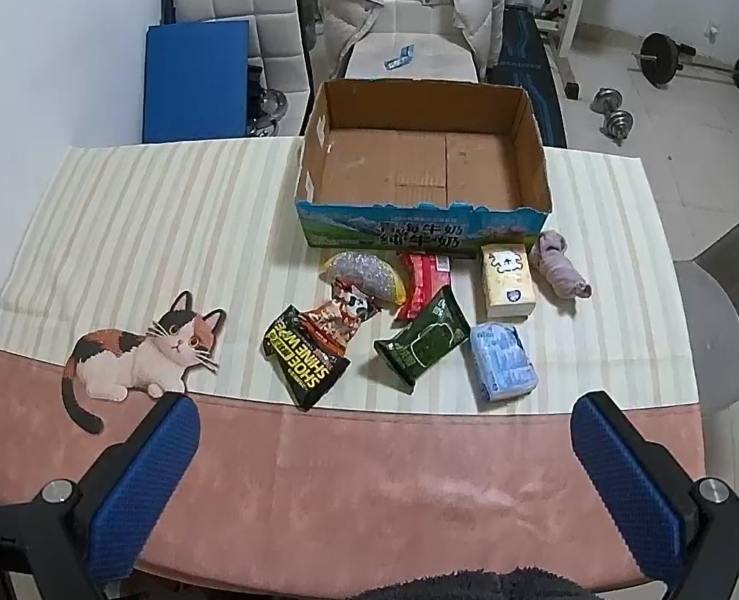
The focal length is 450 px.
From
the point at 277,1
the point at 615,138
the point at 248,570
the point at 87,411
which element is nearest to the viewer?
the point at 248,570

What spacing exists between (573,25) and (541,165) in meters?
1.820

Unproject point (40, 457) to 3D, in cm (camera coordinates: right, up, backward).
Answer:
(-51.5, -25.9, -53.8)

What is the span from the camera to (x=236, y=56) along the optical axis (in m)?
1.075

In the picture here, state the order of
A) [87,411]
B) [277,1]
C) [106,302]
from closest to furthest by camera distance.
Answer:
[87,411], [106,302], [277,1]

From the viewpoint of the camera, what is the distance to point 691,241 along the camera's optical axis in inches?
59.00

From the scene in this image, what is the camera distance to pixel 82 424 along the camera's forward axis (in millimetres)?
567

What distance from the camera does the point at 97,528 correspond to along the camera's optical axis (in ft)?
0.235

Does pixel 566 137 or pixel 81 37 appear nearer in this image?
pixel 81 37

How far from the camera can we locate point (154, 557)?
0.488 metres

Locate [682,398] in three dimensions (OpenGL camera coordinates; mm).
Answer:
(464, -158, -548)

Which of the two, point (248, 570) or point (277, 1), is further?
point (277, 1)

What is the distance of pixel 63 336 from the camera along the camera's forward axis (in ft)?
2.062

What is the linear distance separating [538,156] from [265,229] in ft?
1.433

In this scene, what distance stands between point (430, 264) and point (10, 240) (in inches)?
31.36

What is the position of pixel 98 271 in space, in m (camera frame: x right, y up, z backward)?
(-0.469, 0.041, -0.681)

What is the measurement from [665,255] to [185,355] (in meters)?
0.789

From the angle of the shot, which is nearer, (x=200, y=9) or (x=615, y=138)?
(x=200, y=9)

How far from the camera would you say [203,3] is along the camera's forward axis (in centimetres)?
103.7

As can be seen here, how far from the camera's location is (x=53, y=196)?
758 mm

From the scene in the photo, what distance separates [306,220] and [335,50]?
45.87 inches

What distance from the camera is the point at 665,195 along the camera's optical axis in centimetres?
159.7

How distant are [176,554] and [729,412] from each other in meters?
1.665
